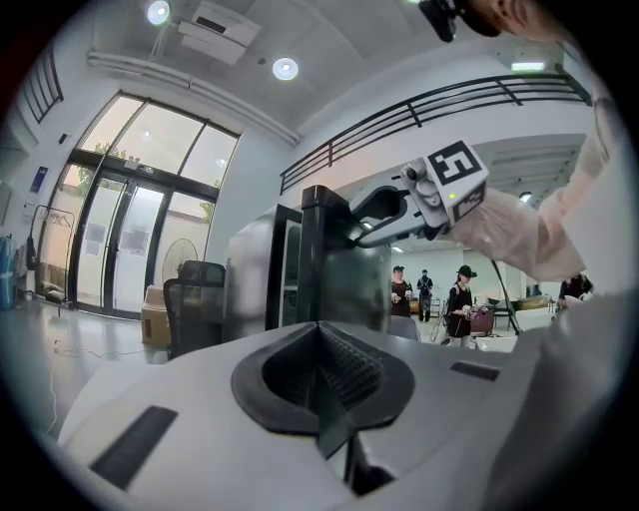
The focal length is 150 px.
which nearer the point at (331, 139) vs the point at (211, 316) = point at (211, 316)
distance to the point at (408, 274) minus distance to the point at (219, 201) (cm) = 323
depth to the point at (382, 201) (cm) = 22
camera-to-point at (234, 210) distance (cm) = 288
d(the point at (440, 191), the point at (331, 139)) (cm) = 322
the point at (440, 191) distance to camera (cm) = 13
